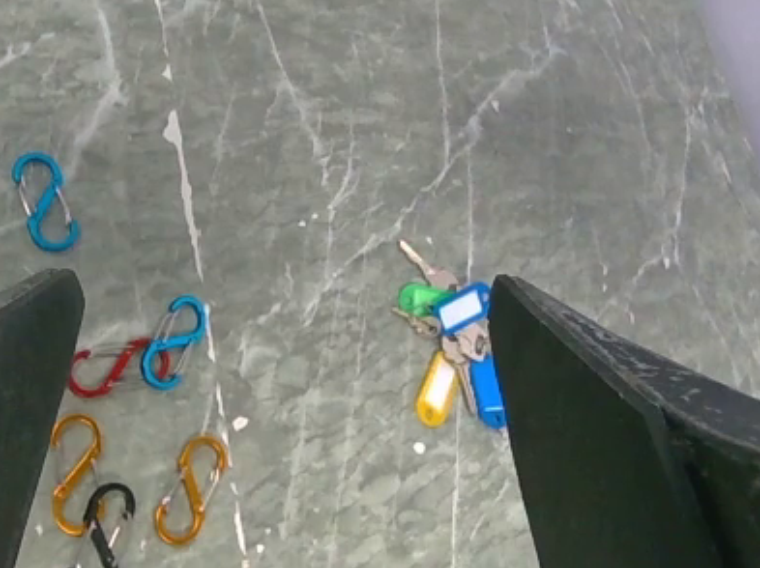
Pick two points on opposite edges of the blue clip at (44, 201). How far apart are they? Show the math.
Actual size ≈ 5.2 cm
Endpoints: (30, 154), (60, 250)
Size in pixels = sqrt((60 - 30)^2 + (250 - 154)^2) = 101 px
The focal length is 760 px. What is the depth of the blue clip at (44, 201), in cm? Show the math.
Depth = focal length * actual size / size in pixels = 760 * 5.2 / 101 = 39.1 cm
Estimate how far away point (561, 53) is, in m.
0.639
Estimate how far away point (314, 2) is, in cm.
51.7
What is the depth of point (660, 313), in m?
0.581
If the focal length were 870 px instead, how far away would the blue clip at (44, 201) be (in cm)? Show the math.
Depth = focal length * actual size / size in pixels = 870 * 5.2 / 101 = 44.8 cm
